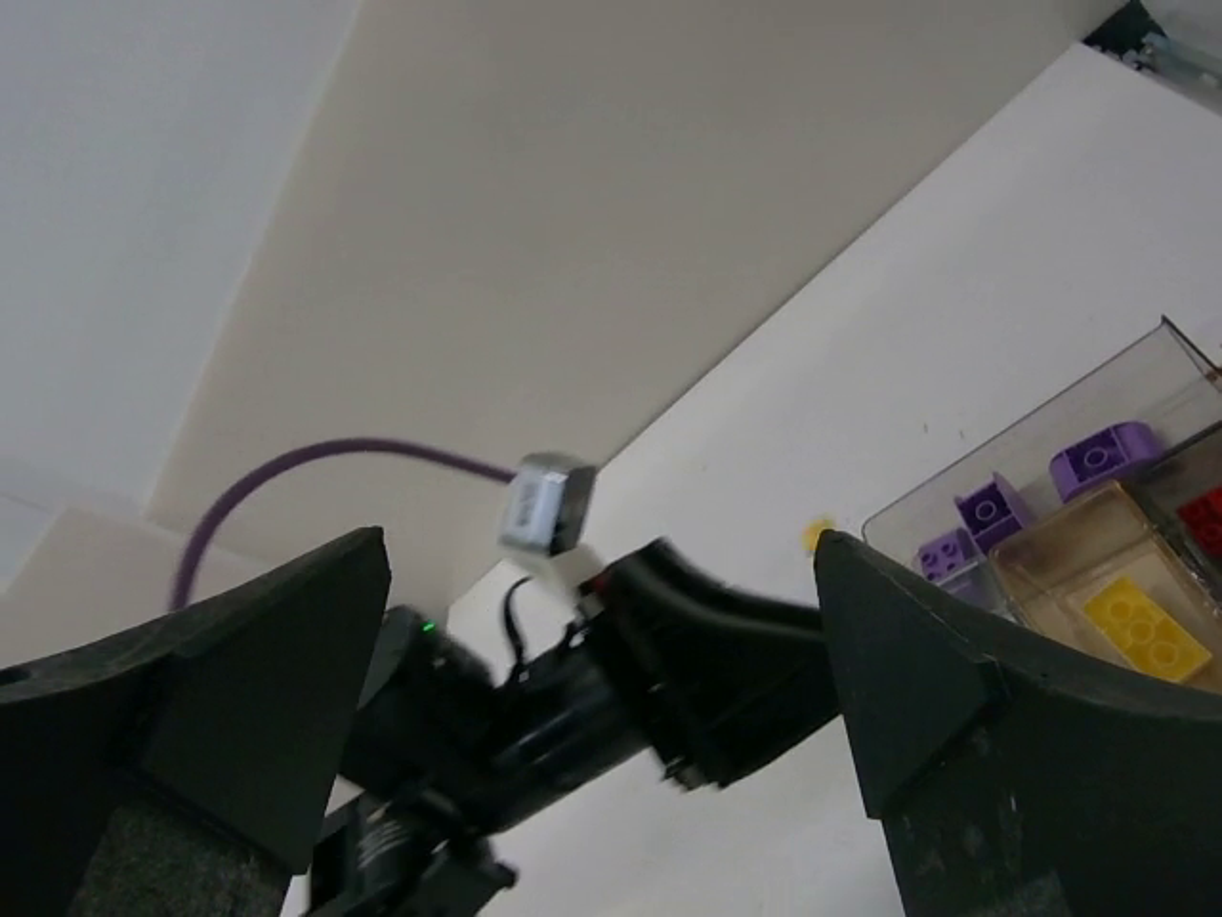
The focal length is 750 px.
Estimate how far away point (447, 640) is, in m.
0.325
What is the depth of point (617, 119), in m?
0.719
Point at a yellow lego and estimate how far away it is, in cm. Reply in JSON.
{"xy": [1138, 629], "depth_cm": 39.8}
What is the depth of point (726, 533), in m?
0.752
